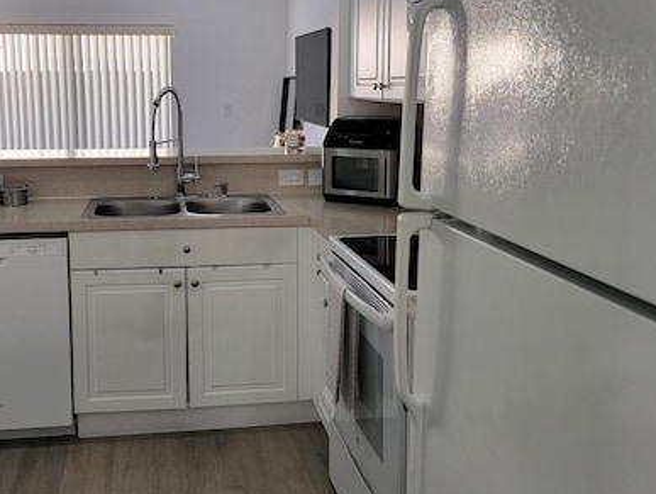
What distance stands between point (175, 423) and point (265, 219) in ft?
3.08

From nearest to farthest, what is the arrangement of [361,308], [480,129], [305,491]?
[480,129], [361,308], [305,491]

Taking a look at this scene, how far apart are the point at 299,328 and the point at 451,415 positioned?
5.70 ft

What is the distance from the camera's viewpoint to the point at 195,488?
2.63m

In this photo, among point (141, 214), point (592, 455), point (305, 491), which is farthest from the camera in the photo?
point (141, 214)

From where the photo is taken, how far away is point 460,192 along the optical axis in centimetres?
116

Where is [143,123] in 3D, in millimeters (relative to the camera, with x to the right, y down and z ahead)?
(-1766, -1183, 6711)

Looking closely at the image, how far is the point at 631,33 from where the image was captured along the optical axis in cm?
75

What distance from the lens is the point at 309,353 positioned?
299 centimetres

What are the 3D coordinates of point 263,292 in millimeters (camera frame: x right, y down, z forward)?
(-262, 182, 2907)

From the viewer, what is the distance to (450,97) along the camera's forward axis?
118 cm

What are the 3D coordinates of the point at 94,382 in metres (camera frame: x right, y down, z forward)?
(-0.93, 0.54, 2.82)

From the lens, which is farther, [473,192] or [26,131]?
[26,131]

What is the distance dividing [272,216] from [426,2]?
1.72m

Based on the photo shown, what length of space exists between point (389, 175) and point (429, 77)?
1.88 metres

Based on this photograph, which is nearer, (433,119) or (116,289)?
(433,119)

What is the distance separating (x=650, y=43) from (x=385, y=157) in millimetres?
2399

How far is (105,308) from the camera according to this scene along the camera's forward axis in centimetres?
276

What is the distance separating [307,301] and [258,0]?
14.6 ft

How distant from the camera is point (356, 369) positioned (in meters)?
2.15

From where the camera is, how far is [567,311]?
2.94 ft

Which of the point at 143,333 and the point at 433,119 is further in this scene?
the point at 143,333

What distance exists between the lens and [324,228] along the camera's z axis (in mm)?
2696
